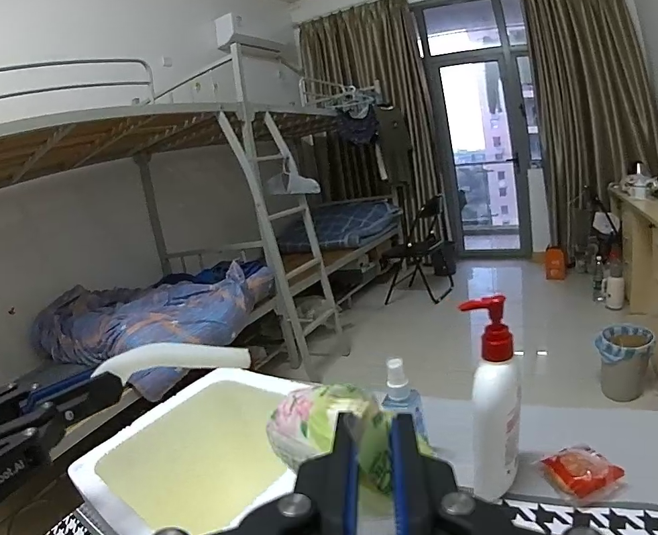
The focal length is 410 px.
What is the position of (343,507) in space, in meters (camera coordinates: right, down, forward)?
(0.002, 0.046, 0.070)

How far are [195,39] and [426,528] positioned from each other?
364.7cm

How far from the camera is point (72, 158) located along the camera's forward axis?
1876mm

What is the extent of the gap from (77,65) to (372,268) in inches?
111.54

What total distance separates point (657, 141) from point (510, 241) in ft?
5.84

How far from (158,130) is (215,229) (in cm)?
123.1

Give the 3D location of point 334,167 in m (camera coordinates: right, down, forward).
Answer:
(0.042, -1.046, 4.226)

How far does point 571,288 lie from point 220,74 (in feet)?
10.99

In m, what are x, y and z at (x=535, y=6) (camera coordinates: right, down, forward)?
(1.726, -2.423, 2.801)

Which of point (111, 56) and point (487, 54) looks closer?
point (111, 56)

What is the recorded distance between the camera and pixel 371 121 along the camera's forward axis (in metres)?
3.00

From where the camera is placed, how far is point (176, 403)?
314 millimetres

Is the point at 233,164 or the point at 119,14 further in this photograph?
the point at 233,164

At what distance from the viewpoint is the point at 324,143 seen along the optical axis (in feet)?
13.86

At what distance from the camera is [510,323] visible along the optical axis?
238.3 centimetres

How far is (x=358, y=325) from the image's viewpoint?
9.247 ft

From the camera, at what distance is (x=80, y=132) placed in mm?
1476

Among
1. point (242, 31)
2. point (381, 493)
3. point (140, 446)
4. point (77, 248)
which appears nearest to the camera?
point (381, 493)

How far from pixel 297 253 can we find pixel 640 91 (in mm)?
3217

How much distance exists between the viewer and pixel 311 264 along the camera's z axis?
7.301ft

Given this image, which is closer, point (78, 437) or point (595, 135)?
point (78, 437)

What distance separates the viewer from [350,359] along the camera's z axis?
233.5 centimetres

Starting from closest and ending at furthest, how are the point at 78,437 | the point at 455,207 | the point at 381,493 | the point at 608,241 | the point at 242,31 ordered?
the point at 381,493 < the point at 78,437 < the point at 608,241 < the point at 242,31 < the point at 455,207
